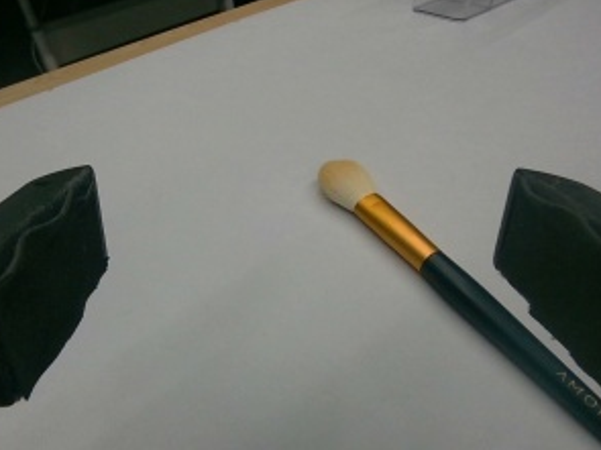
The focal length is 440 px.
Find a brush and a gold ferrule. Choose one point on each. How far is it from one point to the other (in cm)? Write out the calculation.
Brush: at (347, 186), depth ≈ 22.2 cm
Gold ferrule: at (377, 212), depth ≈ 20.6 cm
Gap in the image plane ≈ 1.7 cm
Depth gap = 22.2 - 20.6 = 1.6 cm
Total distance = √(gap in the image plane² + depth gap²) = √(1.7² + 1.6²) = 2.3 cm
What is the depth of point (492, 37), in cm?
37.2
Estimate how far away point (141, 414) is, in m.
0.155
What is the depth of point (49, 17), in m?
1.682
